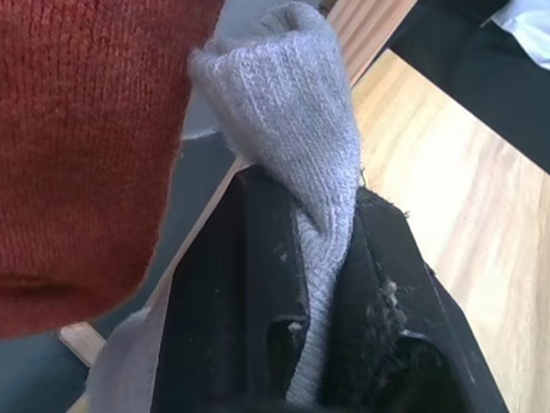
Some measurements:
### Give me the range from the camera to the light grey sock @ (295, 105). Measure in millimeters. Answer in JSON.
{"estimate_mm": 74}

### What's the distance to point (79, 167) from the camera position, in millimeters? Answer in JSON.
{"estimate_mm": 88}

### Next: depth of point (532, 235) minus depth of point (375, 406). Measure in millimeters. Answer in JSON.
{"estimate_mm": 398}

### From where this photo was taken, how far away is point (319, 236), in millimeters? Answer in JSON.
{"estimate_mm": 74}

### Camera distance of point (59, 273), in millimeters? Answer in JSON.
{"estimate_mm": 102}

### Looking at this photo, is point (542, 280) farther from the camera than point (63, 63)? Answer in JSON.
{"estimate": true}

